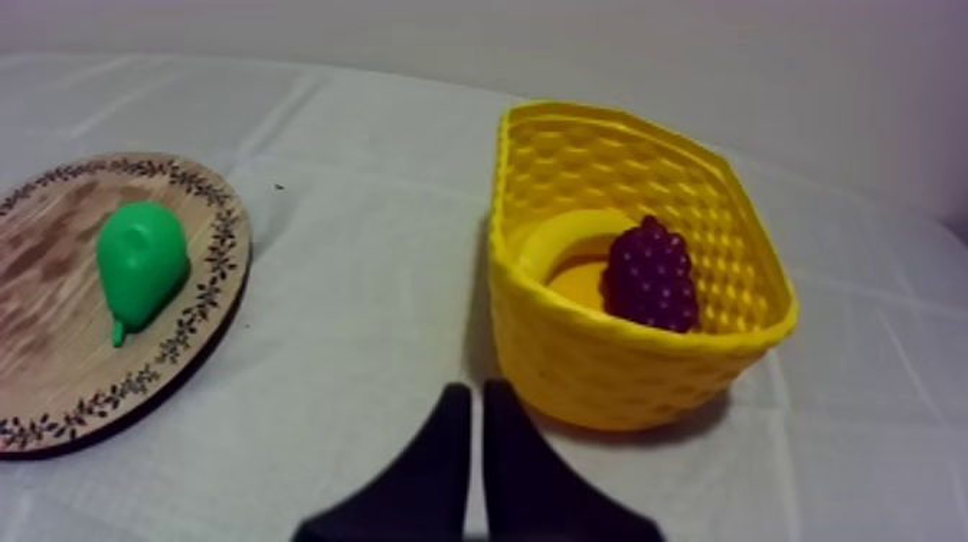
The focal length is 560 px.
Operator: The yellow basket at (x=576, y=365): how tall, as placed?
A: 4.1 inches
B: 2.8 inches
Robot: A
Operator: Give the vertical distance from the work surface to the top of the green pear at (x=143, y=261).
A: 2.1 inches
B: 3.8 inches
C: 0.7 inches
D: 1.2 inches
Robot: A
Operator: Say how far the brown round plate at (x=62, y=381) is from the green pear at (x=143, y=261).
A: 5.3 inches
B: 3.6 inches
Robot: B
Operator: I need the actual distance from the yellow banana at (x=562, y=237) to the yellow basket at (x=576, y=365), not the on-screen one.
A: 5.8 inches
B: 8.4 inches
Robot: A
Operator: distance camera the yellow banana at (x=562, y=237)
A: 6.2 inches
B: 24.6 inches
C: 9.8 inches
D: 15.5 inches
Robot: D
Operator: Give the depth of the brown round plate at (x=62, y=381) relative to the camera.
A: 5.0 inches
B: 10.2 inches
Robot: B
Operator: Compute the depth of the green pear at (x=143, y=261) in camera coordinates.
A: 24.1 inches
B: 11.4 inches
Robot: B
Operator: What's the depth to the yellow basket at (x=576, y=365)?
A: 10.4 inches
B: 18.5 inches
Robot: A
